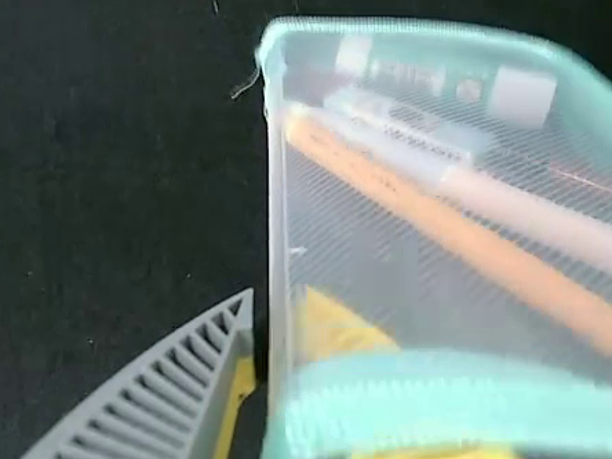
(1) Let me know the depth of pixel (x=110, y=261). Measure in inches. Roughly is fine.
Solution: 11 in, roughly.
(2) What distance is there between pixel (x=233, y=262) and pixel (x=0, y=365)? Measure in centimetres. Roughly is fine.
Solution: About 12 cm apart.
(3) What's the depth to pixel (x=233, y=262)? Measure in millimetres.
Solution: It's about 282 mm away.
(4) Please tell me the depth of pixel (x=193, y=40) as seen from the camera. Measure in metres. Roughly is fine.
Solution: That's 0.30 m.
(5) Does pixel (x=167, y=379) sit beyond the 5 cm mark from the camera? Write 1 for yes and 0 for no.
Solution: 1
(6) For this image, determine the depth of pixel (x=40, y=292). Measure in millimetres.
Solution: Pixel (x=40, y=292) sits about 290 mm away.
